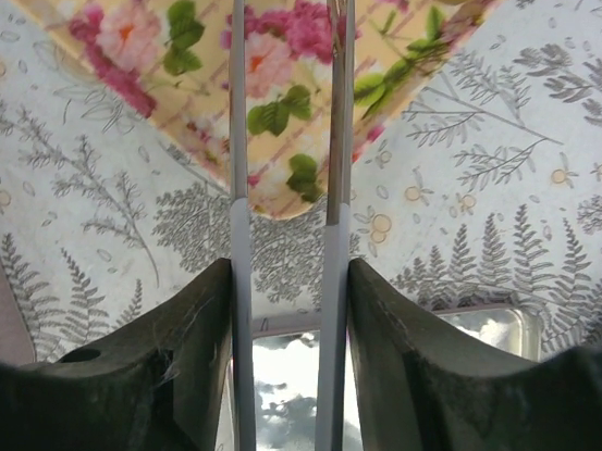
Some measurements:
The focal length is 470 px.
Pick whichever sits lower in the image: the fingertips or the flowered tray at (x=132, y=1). The fingertips.
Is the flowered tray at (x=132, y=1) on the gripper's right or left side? Left.
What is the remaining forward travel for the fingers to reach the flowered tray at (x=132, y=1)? Around 14.5 centimetres.
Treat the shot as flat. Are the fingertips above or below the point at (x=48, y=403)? Above.
